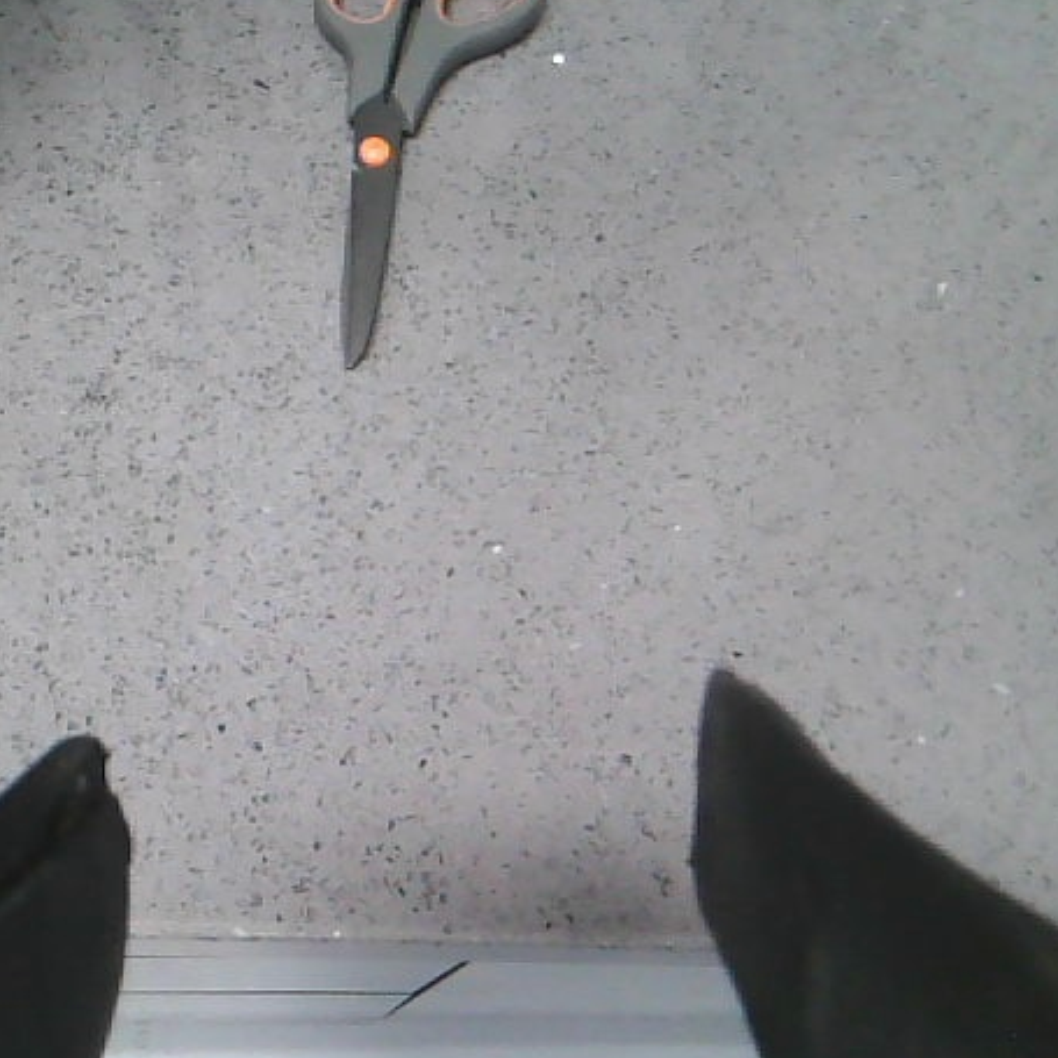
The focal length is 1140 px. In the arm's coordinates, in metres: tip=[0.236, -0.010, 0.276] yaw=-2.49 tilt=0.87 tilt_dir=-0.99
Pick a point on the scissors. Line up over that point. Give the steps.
Scissors: pixel (384, 108)
Where the gripper would land: (366, 998)
Offset right in the picture ≈ 0.005 m
Offset up in the picture ≈ 0.268 m
Picture right, in the arm's axes = (cos(yaw), sin(yaw)) = (cos(-2.49), sin(-2.49)) = (-0.795, -0.606)
Picture up, in the arm's axes = (-sin(yaw), cos(yaw)) = (0.606, -0.795)
Move = offset right × picture right + offset up × picture up = 0.005 × (-0.795, -0.606) + 0.268 × (0.606, -0.795) = (0.158, -0.216) m
Target = tip + move = (0.236, -0.010) + (0.158, -0.216) = (0.394, -0.226) m
Distance to move = √(0.158² + (-0.216)²) = 0.268 m
Lined up already (within 0.02 m)? 0.268 ≥ 0.02, so no
